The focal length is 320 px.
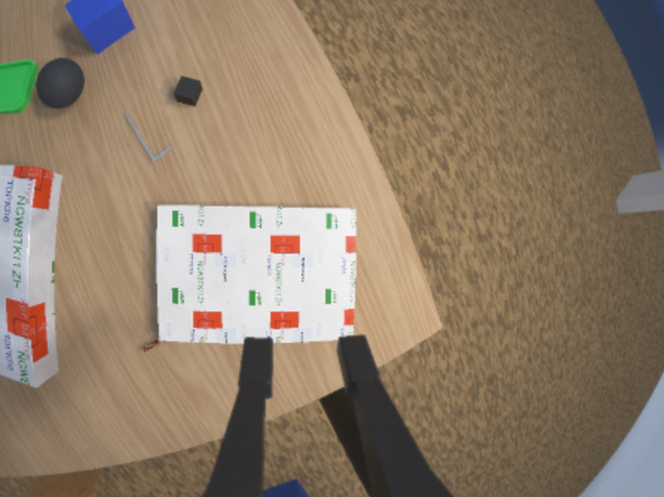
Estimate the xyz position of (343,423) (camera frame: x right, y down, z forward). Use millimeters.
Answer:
(30, 298, 494)

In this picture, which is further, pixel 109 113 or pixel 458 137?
pixel 458 137

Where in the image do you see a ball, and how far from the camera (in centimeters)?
(60, 83), 19.6 centimeters

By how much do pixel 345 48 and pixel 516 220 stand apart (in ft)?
3.954

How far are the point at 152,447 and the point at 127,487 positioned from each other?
55.84 inches

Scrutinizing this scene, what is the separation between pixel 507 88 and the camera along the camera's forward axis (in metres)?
1.499

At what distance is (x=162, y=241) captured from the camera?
0.263m

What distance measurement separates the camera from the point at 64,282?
251 mm

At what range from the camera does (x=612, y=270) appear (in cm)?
190.2

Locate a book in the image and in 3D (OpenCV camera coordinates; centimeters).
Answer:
(256, 273), at (-6.9, 2.4, 28.9)

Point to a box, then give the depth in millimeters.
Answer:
(9, 270), 190 millimeters

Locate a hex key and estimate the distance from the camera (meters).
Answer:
(143, 141), 0.266 meters

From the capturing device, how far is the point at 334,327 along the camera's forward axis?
0.312m

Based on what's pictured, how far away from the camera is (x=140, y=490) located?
1.047 meters

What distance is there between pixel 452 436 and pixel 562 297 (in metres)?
1.057

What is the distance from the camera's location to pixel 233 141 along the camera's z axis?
0.295 m

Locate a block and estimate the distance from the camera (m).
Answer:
[187,91], 0.260 m

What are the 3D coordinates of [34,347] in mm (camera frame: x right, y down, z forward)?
(-280, 110, 205)

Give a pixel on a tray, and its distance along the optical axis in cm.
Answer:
[3,88], 20.2 cm

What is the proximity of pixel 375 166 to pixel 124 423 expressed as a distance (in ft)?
1.334

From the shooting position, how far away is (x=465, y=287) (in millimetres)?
1427
